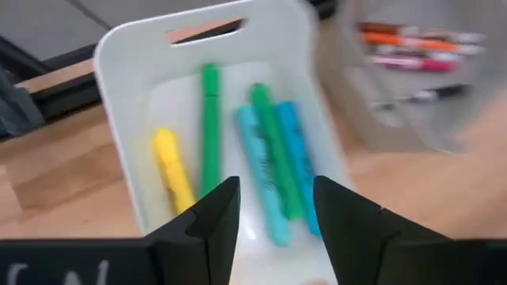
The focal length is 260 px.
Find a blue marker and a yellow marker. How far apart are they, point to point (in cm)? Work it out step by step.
Blue marker: pixel (247, 122), depth ≈ 21.2 cm
Yellow marker: pixel (164, 138), depth ≈ 20.3 cm
Offset in the image plane ≈ 6.7 cm
Depth offset = 21.2 - 20.3 = 0.9 cm
Total distance = √(offset in the image plane² + depth offset²) = √(6.7² + 0.9²) = 6.8 cm
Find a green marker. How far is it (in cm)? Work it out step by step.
Pixel: (259, 92)
Edge pixels: (256, 83), (295, 217)
Size in the image = √((295 - 256)² + (217 - 83)²) = 140 px
Actual size ≈ 11.8 cm
Depth = focal length · actual size / size in the image = 260 · 11.8 / 140 = 21.9 cm
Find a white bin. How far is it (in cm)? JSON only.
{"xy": [148, 68], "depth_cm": 18.4}
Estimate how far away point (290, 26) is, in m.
0.182
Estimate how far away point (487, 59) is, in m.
0.273
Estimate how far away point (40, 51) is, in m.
0.929
